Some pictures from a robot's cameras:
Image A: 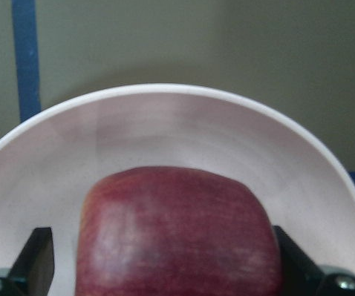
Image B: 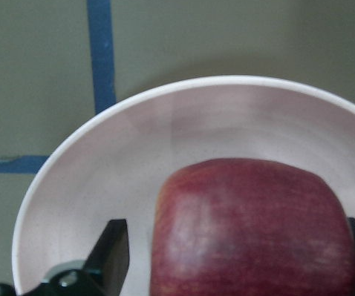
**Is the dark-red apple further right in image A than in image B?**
no

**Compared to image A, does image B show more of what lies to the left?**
yes

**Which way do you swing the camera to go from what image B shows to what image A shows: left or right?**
right

